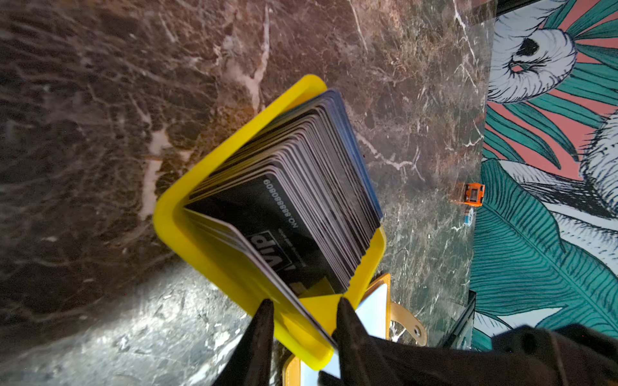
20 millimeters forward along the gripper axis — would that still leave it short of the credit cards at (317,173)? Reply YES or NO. YES
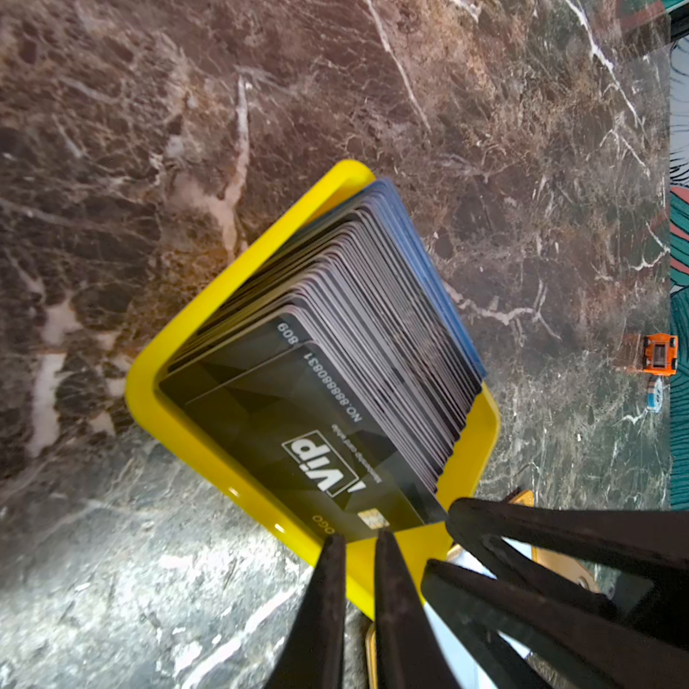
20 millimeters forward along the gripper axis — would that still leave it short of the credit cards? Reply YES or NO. YES
